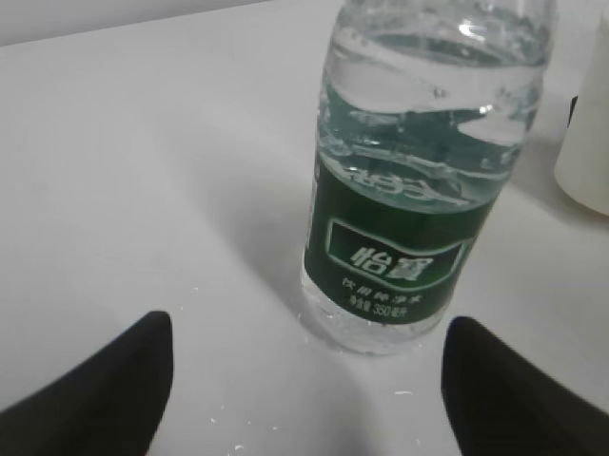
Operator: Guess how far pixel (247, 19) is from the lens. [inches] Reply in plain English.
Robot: Seen from the camera, pixel (247, 19) lies at a depth of 15.7 in.
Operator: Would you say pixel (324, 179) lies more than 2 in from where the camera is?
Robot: yes
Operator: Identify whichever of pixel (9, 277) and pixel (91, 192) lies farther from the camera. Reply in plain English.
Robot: Measured from the camera, the farther of pixel (9, 277) and pixel (91, 192) is pixel (91, 192).
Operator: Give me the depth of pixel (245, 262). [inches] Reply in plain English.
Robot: In this image, the depth of pixel (245, 262) is roughly 7.7 in.
